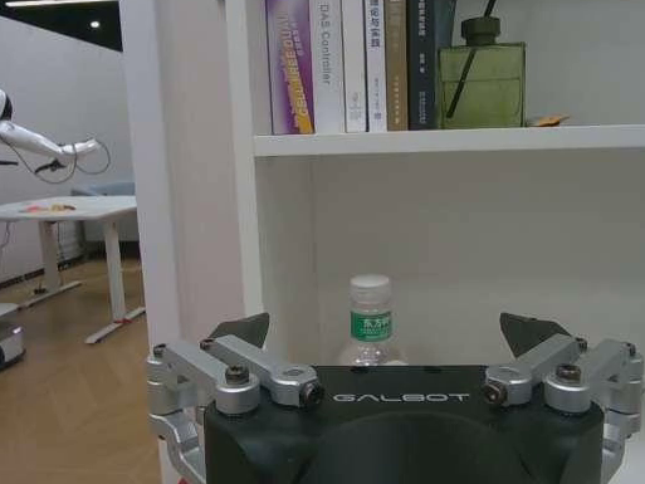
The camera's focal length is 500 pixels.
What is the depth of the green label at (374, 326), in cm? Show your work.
Physical size ≈ 3.9 cm
Edges: (351, 326), (391, 326)
Apparent size = 391 − 351 = 40 px
Depth = focal length × physical size / apparent size = 500 × 3.9 / 40 = 48.8 cm
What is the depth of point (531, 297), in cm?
66.4
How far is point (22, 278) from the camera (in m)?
3.663
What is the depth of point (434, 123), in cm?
47.8
